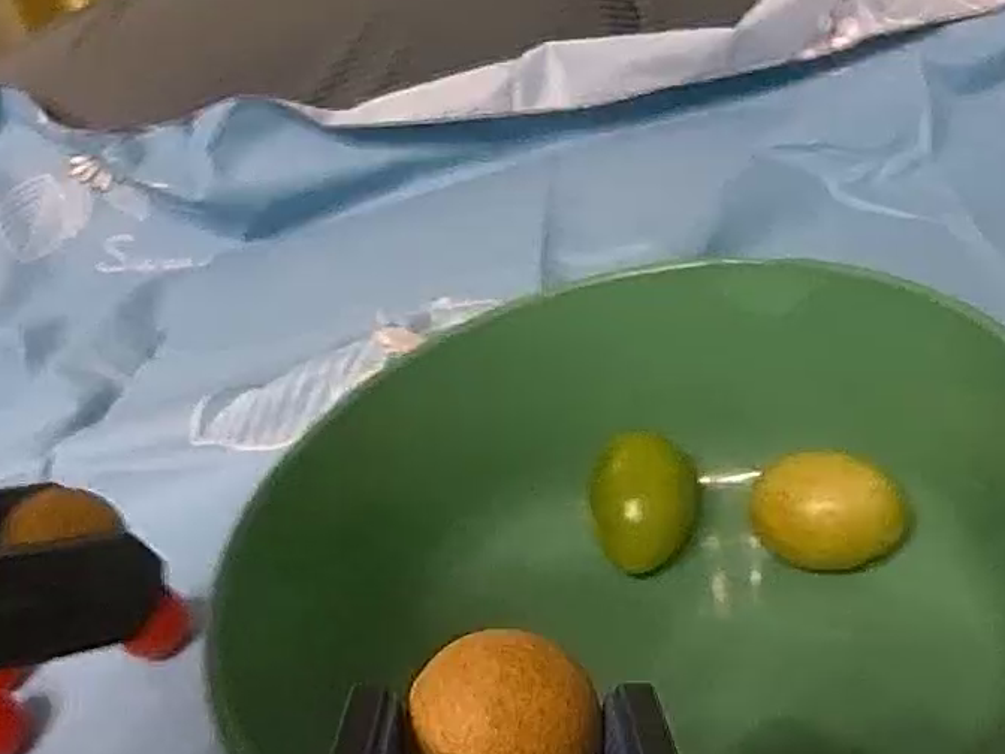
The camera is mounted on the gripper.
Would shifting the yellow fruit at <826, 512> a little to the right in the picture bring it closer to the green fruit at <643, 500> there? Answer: no
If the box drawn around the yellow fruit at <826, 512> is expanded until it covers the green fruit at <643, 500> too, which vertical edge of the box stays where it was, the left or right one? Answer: right
